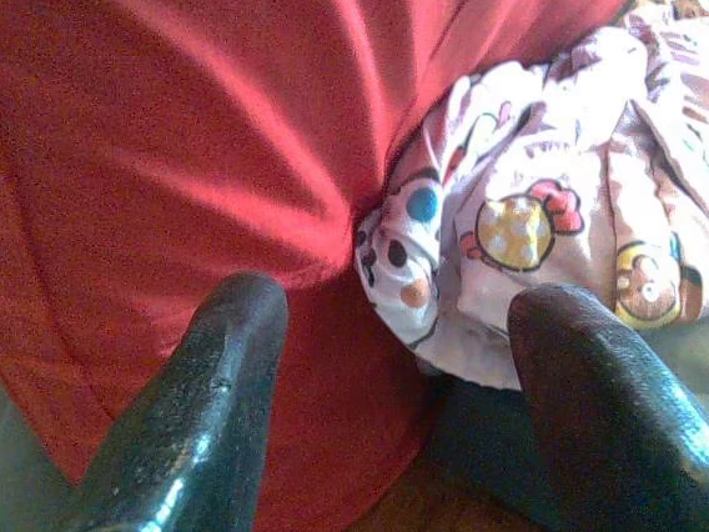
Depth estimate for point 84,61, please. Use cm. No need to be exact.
16 centimeters
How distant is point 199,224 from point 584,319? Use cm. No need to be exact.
19 centimeters
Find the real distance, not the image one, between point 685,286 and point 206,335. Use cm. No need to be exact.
41 centimeters
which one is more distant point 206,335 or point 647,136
point 647,136
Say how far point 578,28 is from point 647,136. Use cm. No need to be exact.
27 centimeters
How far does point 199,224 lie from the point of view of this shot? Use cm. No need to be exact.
23 centimeters
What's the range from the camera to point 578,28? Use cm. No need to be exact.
64 centimeters
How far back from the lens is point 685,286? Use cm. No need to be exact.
38 centimeters
